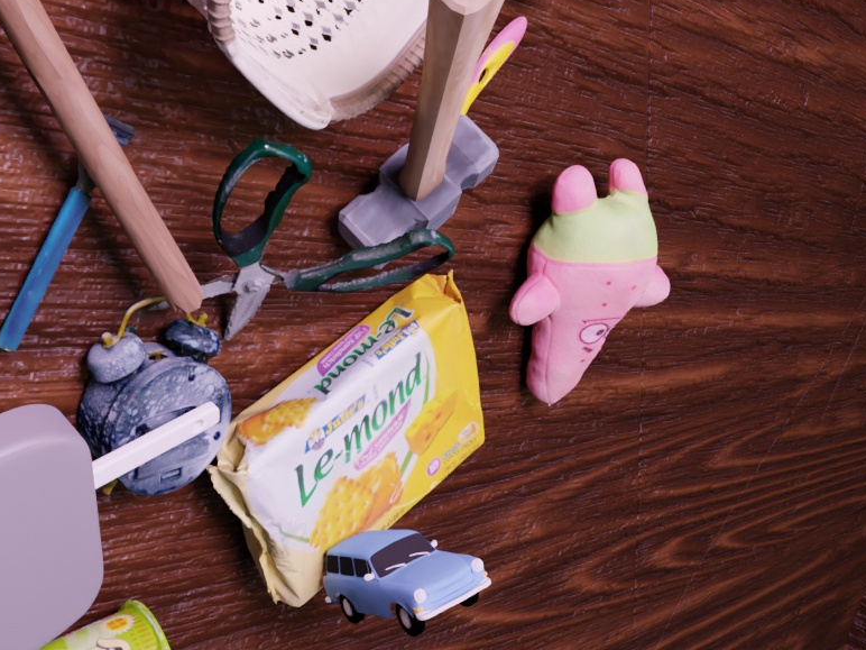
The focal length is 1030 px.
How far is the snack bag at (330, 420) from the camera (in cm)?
77.1
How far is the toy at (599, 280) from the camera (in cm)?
90.8
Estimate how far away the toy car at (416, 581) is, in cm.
69.0
